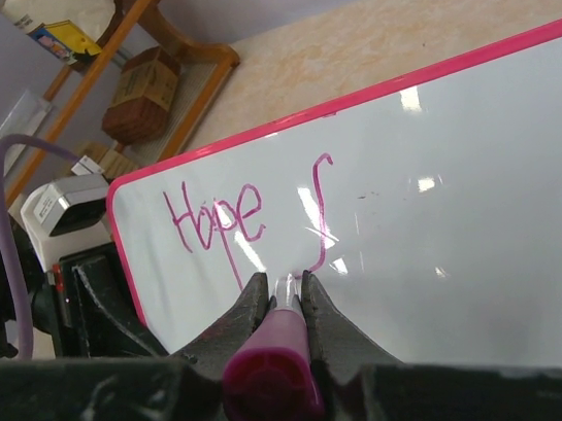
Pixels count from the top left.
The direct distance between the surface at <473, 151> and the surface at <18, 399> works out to 159 mm.
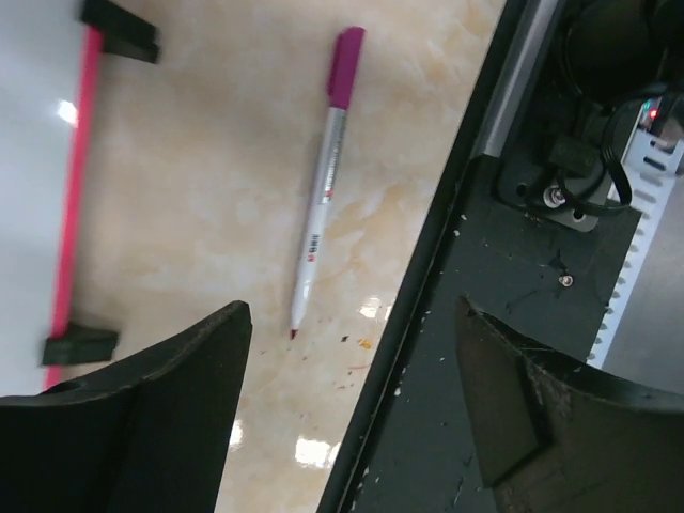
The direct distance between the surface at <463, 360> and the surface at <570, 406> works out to 65 mm.
